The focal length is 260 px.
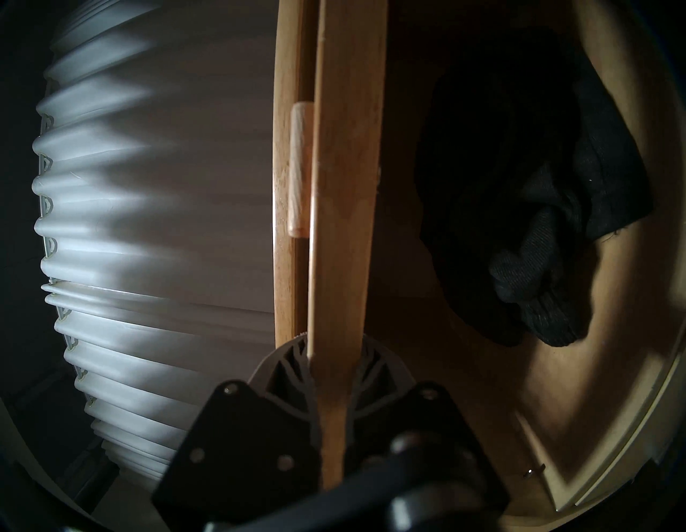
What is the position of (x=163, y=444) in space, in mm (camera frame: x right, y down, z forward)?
(-1065, 1098, 1346)

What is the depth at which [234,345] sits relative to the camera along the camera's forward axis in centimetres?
110.9

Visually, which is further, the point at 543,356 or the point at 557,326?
the point at 543,356

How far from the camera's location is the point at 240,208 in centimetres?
97.7

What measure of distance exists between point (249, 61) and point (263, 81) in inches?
3.62

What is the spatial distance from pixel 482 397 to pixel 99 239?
153.8 cm

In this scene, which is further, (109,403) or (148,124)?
(109,403)

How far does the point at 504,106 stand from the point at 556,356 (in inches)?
7.00

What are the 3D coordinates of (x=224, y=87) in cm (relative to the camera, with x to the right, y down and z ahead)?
(-41.5, -64.5, 86.3)

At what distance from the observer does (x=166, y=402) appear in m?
1.253

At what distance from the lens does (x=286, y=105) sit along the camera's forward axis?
0.122 meters

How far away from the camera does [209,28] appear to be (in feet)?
2.607

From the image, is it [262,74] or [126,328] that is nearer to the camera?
[262,74]

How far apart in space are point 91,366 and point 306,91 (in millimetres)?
1971

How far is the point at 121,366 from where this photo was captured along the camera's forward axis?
123.0 cm

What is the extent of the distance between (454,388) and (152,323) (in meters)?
1.319

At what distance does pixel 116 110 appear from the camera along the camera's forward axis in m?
0.915

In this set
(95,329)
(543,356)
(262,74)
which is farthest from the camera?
(95,329)

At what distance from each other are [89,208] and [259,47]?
3.484ft

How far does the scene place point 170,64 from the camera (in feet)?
2.777

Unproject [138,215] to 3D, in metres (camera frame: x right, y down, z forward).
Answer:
(-0.862, -0.209, 1.029)

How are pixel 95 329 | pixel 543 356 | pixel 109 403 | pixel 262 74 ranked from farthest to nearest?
pixel 109 403 → pixel 95 329 → pixel 262 74 → pixel 543 356

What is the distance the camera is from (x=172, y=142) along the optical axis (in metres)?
0.944
